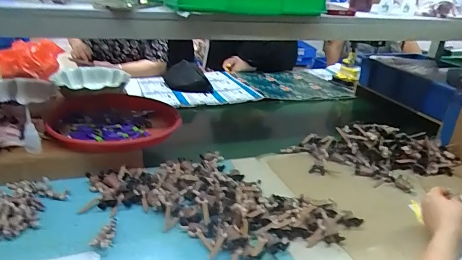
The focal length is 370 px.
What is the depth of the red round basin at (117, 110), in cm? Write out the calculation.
Endpoints: (45, 122), (181, 122)
Actual size ≈ 32.9 cm
Size in pixels = 181 − 45 = 136 px
Distance from the camera = focal length × actual size ÷ size in pixels = 370 × 32.9 ÷ 136 = 89.5 cm
